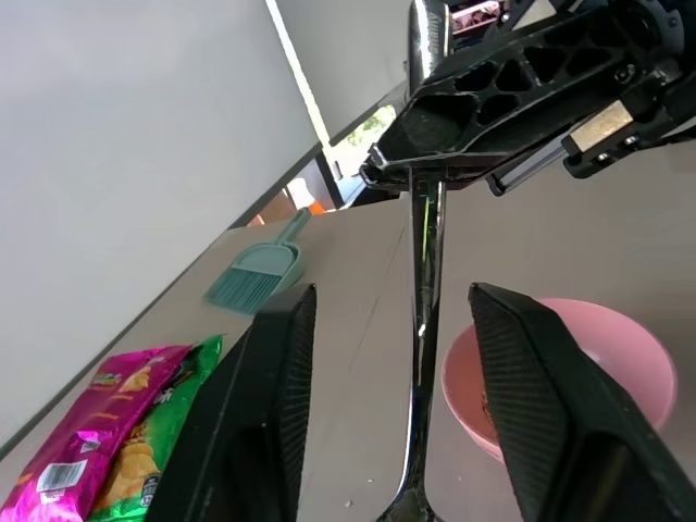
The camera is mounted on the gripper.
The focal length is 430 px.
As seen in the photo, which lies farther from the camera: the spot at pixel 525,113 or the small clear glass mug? Not in the image
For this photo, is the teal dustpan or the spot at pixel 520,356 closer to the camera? The spot at pixel 520,356
